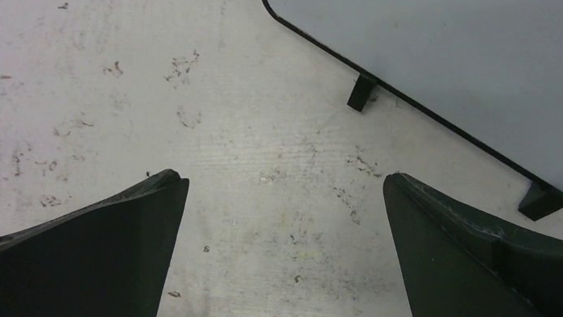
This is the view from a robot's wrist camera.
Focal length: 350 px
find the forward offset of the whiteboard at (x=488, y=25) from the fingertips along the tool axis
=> approximately 76 mm
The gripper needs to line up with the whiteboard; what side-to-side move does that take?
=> 105 mm right
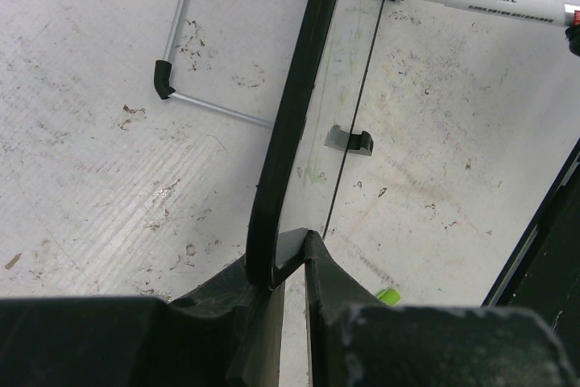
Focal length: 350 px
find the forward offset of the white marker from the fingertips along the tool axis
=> approximately 51 mm
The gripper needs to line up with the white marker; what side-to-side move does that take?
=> 102 mm right
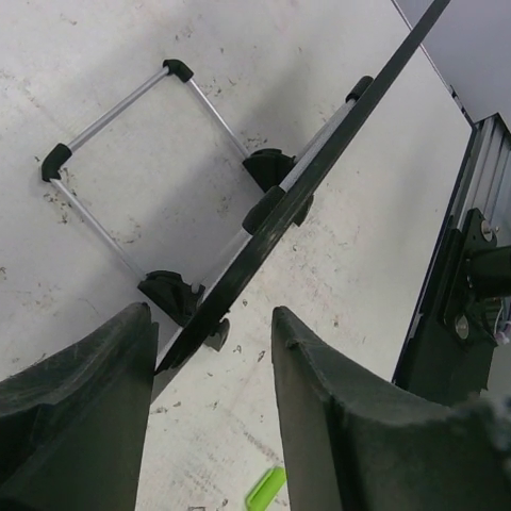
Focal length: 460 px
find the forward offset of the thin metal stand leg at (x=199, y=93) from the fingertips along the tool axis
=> approximately 261 mm
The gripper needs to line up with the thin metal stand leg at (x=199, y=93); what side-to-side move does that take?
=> 20 mm left
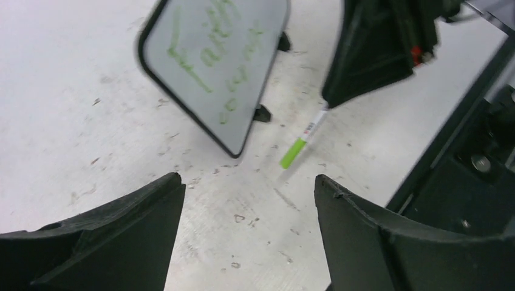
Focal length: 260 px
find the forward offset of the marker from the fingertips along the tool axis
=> approximately 120 mm
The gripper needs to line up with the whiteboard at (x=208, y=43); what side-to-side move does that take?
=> 44 mm left
